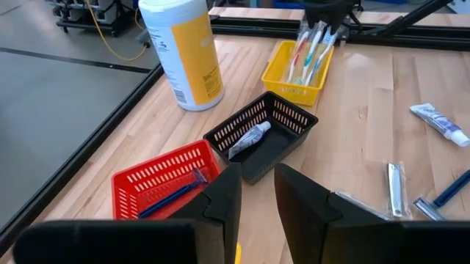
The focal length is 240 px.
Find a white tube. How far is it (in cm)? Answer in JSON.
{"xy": [250, 138], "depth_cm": 40.2}
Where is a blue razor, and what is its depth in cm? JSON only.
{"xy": [174, 196], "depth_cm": 36.8}
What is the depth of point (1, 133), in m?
1.925
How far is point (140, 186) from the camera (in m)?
0.376
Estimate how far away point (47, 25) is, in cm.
326.2
